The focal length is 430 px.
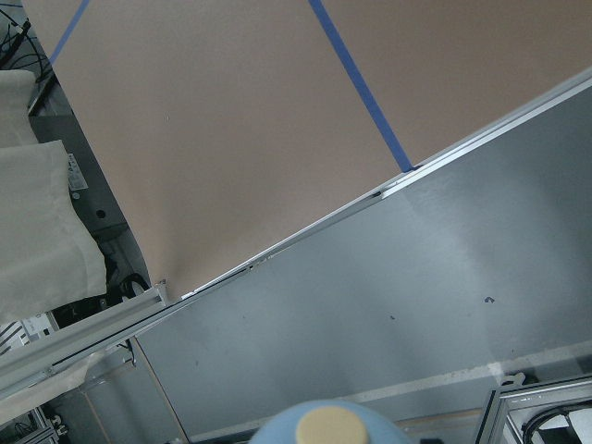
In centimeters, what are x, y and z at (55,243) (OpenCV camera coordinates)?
(-62.6, 5.2, 111.7)

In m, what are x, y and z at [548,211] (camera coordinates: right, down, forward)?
(0.631, -0.031, 1.073)

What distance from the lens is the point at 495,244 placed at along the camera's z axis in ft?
3.823

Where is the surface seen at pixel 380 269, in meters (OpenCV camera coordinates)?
(0.272, 0.148, 1.381)

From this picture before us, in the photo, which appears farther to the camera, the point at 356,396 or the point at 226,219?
the point at 356,396

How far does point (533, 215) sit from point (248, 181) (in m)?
0.900

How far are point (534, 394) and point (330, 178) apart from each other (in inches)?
39.43

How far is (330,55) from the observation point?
393 mm

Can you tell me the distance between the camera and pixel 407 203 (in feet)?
4.188

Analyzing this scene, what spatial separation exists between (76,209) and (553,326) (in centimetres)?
148.8

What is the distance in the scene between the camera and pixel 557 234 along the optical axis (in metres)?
1.073

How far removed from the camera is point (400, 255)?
4.366 feet

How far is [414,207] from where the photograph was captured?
126.7 cm

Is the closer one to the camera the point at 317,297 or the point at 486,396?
the point at 486,396

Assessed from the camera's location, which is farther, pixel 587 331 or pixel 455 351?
pixel 455 351

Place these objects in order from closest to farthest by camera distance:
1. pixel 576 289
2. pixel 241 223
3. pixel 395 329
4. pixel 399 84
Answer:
pixel 399 84 → pixel 241 223 → pixel 576 289 → pixel 395 329

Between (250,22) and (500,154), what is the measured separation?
0.882 meters

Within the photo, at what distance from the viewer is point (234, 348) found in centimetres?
186.5

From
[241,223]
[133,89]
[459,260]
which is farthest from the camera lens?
[459,260]

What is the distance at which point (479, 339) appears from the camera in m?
1.256

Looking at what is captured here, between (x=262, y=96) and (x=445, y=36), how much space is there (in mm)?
188

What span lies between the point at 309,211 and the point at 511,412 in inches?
39.88

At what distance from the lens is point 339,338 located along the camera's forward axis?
1.539 metres
